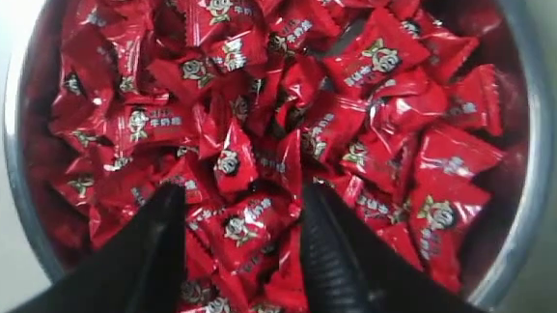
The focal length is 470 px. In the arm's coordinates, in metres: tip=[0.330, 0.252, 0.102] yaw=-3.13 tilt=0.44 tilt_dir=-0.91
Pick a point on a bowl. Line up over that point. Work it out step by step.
Bowl: pixel (485, 8)
Going straight down, the gripper lands at: (298, 160)
Gap right in the image ~ 0.073 m
Gap up in the image ~ 0.065 m
Image right, in the arm's axes = (cos(yaw), sin(yaw)) = (cos(-3.13), sin(-3.13)) = (-1.000, -0.012)
Image up, in the arm's axes = (-sin(yaw), cos(yaw)) = (0.012, -1.000)
Move = gap right * image right + gap up * image up = 0.073 * (-1.000, -0.012) + 0.065 * (0.012, -1.000) = (-0.072, -0.066) m
Goal = tip + move = (0.330, 0.252) + (-0.072, -0.066) = (0.258, 0.186) m
Distance to move = sqrt((-0.072)**2 + (-0.066)**2) = 0.098 m
Lined up before the move (within 0.02 m)? 0.098 >= 0.02, so no
